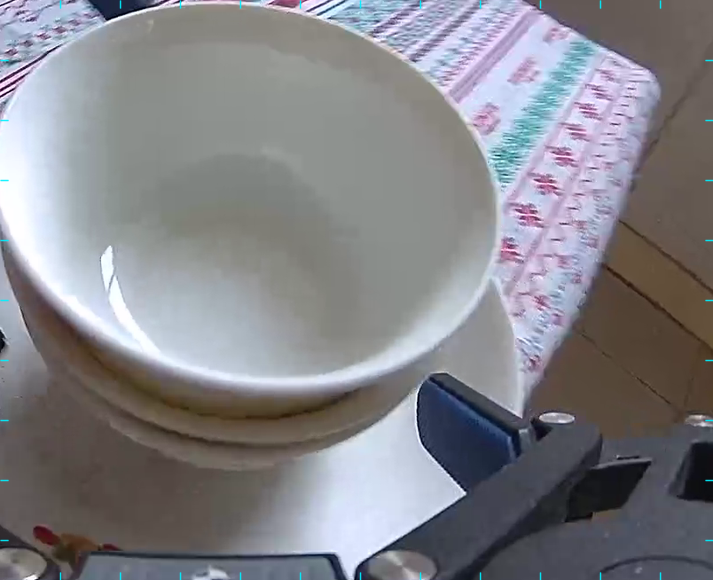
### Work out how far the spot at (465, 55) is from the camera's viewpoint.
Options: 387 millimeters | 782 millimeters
387 millimeters

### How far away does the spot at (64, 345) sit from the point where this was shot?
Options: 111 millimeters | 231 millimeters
111 millimeters

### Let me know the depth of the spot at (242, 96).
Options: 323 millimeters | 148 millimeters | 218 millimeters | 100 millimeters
148 millimeters

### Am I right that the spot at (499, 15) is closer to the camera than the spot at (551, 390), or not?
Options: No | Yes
Yes

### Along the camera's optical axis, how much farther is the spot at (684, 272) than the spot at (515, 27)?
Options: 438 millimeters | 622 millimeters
622 millimeters

